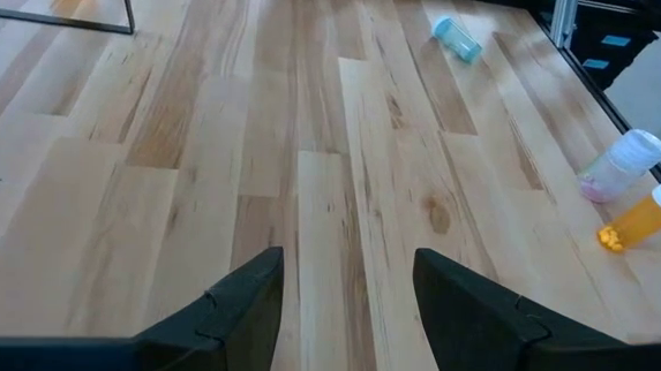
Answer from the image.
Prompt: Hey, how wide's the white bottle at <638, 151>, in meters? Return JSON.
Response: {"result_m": 0.033}

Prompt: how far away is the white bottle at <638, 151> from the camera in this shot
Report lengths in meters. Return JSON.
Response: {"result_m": 0.292}

